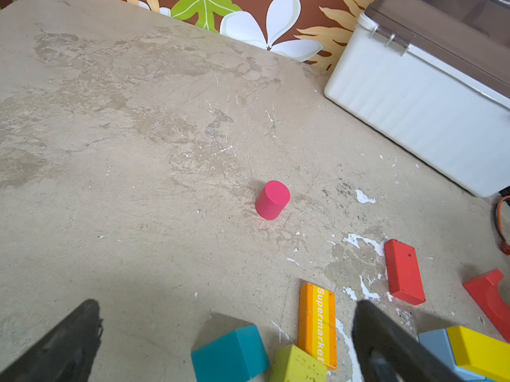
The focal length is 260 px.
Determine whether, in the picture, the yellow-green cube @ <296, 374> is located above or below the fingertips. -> below
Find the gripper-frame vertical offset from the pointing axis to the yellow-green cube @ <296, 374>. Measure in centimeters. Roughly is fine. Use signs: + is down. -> 11
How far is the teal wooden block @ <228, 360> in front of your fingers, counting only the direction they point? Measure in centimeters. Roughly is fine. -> 5
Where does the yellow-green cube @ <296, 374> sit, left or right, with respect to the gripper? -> right
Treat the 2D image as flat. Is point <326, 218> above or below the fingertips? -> above
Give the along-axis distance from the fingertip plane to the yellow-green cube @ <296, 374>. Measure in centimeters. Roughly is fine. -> 4
